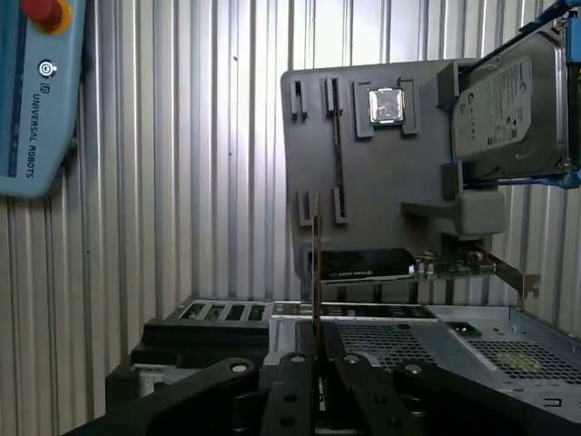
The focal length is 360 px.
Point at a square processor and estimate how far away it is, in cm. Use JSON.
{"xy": [386, 100], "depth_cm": 35.5}
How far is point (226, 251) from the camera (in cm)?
38.3
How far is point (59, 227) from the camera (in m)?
0.382
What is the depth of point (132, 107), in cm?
37.2
